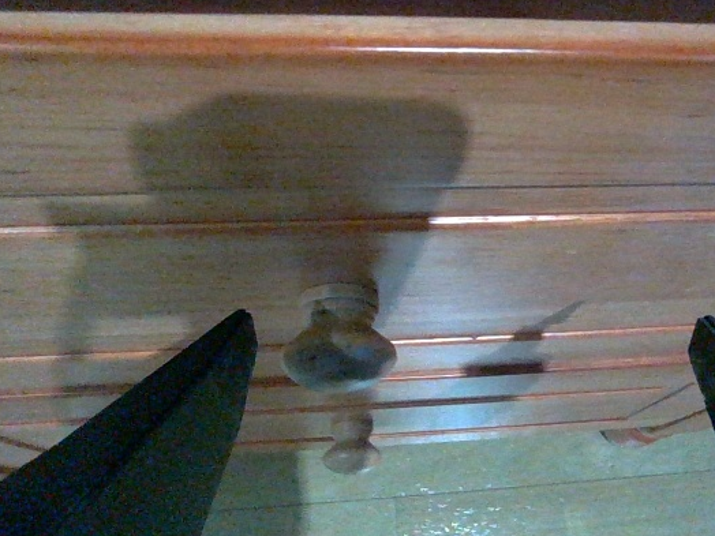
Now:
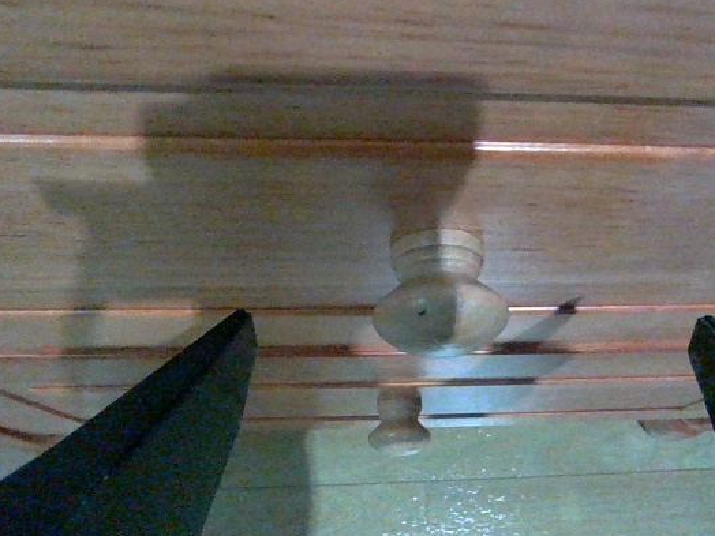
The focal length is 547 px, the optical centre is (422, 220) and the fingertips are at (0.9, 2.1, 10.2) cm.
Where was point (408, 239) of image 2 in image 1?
[311, 292]
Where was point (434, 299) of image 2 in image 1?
[323, 345]
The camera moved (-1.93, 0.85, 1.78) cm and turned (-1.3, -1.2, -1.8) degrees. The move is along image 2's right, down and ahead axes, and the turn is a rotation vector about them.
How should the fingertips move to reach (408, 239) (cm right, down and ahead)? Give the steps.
Match in image 1: (311, 292)
Lens distortion: small
Without the rotation = (311, 292) rotated by (1.3, 1.2, 1.8) degrees = (321, 276)
Shift in x = 321 - 408 = -87 px
Pixels from centre = 321 - 422 = -101 px
Depth = (focal length × move right - pixels from centre × move ahead) / shift = (547 × (-1.93) - (-101) × 1.78) / (-87) = (-1055.71 - (-179.78)) / (-87) = -875.93 / (-87) = 10.1 cm
Right of the camera = (x - centre x) × depth / focal length = (408 - 422) × 10.1 / 547 = -0.3 cm
Down from the camera = (y - centre y) × depth / focal length = (239 - 220) × 10.1 / 547 = 0.4 cm
Offset = (right, down, depth) - fingertips = (-0.3, 0.4, 10.1) - (0.9, 2.1, 10.2) = (-1.2, -1.7, -0.1) cm
Between the fingers? maybe
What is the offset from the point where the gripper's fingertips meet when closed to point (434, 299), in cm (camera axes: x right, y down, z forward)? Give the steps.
Match in image 1: (323, 345)
Lens distortion: small
Without the rotation = (323, 345) rotated by (1.3, 1.2, 1.8) degrees = (332, 329)
Shift in x = 332 - 434 = -102 px
Pixels from centre = 332 - 422 = -90 px
Depth = (focal length × move right - pixels from centre × move ahead) / shift = (547 × (-1.93) - (-90) × 1.78) / (-102) = (-1055.71 - (-160.2)) / (-102) = -895.51 / (-102) = 8.8 cm
Right of the camera = (x - centre x) × depth / focal length = (434 - 422) × 8.8 / 547 = 0.2 cm
Down from the camera = (y - centre y) × depth / focal length = (299 - 220) × 8.8 / 547 = 1.3 cm
Offset = (right, down, depth) - fingertips = (0.2, 1.3, 8.8) - (0.9, 2.1, 10.2) = (-0.7, -0.8, -1.4) cm
Between the fingers? maybe
